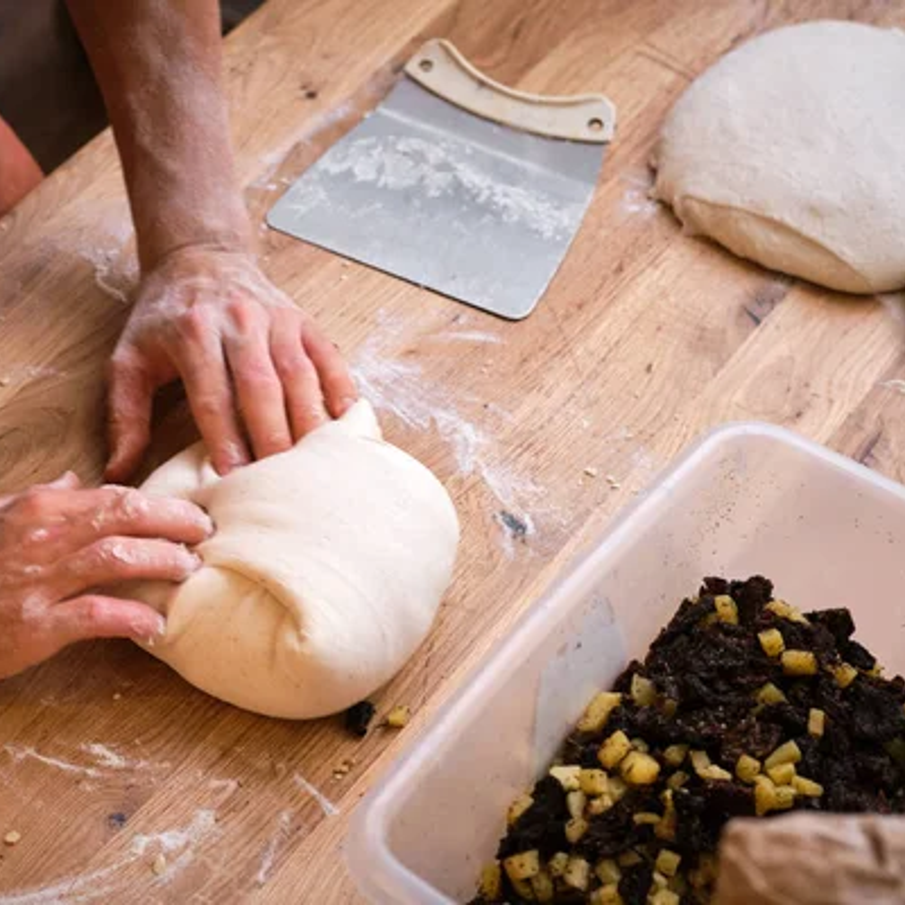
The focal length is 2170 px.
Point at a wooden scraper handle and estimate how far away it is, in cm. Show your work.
Location: (510, 100)
Edge pixels: (408, 64), (614, 134)
Size in the image = √((614 − 408)² + (134 − 64)²) = 218 px
Real size ≈ 11.6 cm
Distance from the camera = focal length × real size / size in the image = 2170 × 11.6 / 218 = 115.5 cm
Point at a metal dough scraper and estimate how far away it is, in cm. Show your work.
Location: (458, 186)
Edge pixels: (272, 209), (598, 164)
Size in the image = √((598 − 272)² + (209 − 164)²) = 329 px
Real size ≈ 17.0 cm
Distance from the camera = focal length × real size / size in the image = 2170 × 17.0 / 329 = 112.1 cm
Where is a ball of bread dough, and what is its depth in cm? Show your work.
Location: (306, 571)
Edge pixels: (191, 682), (417, 462)
Size in the image = √((417 − 191)² + (682 − 462)²) = 315 px
Real size ≈ 13.4 cm
Distance from the camera = focal length × real size / size in the image = 2170 × 13.4 / 315 = 92.3 cm
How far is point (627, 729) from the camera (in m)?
0.87
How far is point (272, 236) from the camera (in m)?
1.11
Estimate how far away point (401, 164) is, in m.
1.13
